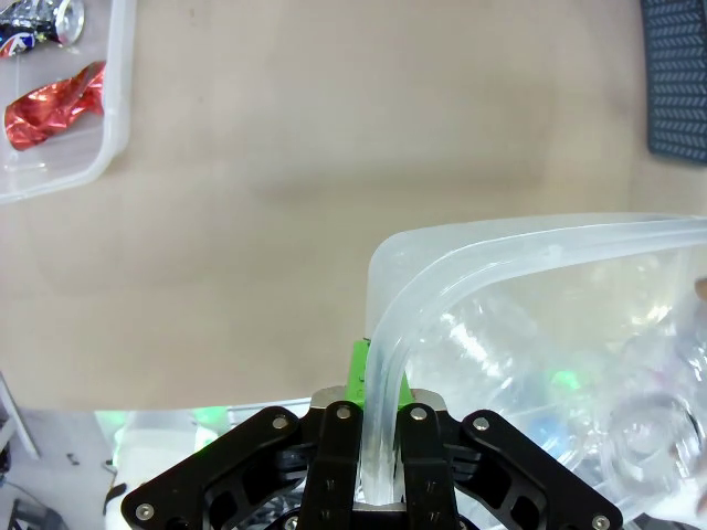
Prompt: Straight-line distance, the spot at pixel (244, 89) to the spot at pixel (392, 175)? Measure in centimeters. No need to be exact. Reply in plain English.
Response: Measured point to point, the spot at pixel (244, 89) and the spot at pixel (392, 175) are 17 cm apart.

Prompt: Estimate the camera's range to the spot at pixel (244, 89). Measure in centimeters. No need to be exact. Reply in plain English.
Response: The estimated depth of the spot at pixel (244, 89) from the camera is 34 cm.

Prompt: Say the depth of the spot at pixel (46, 198). Measure in centimeters. No need to be exact. Reply in plain English.
Response: Measured from the camera, the spot at pixel (46, 198) is 33 cm away.

Prompt: How far does the spot at pixel (107, 27) sit from the spot at pixel (550, 32)? Measure in centimeters. No need to be exact. Reply in plain English.
Response: In the real scene, the spot at pixel (550, 32) and the spot at pixel (107, 27) are separated by 49 cm, point to point.

